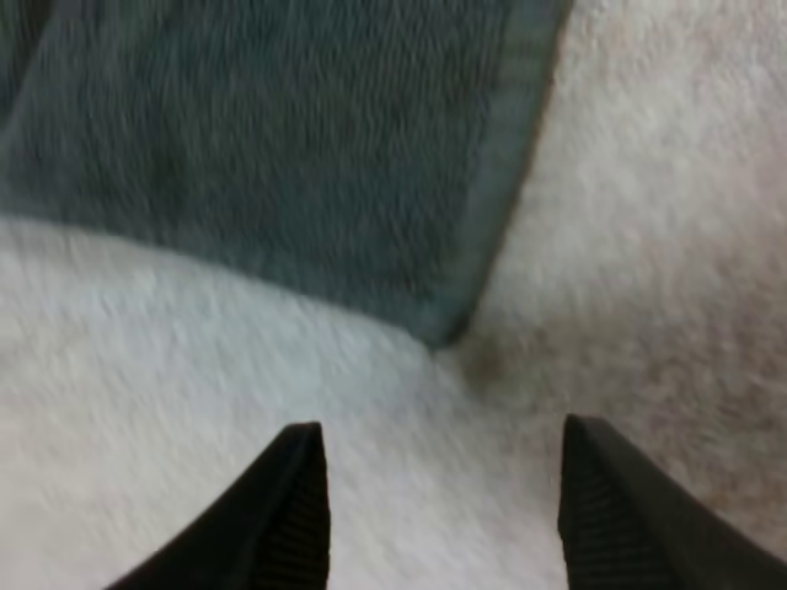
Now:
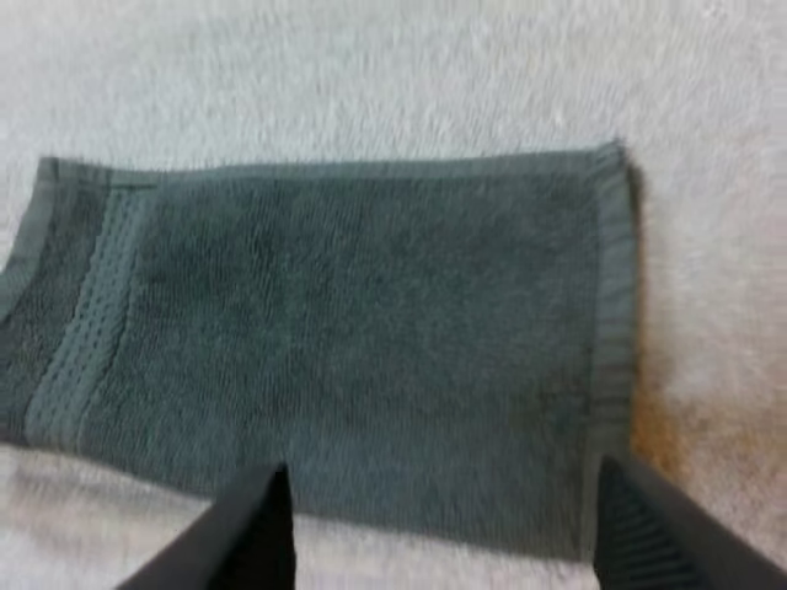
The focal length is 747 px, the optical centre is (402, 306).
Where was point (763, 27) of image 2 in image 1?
out of view
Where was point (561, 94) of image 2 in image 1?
out of view
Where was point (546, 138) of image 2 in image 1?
out of view
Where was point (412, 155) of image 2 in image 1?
out of view
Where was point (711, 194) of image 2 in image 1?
out of view
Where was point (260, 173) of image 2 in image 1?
out of view
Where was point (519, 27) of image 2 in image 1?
out of view
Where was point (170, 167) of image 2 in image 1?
out of view
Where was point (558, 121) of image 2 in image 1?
out of view
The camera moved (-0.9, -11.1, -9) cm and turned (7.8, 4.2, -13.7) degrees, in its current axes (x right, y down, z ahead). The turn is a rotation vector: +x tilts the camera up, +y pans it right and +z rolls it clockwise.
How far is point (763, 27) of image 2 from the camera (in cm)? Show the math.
Match in image 1: out of view, so can't triangulate
Depth by eye ≈ 26.7 cm
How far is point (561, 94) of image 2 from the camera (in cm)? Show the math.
Match in image 1: out of view, so can't triangulate
Depth by eye ≈ 29.0 cm
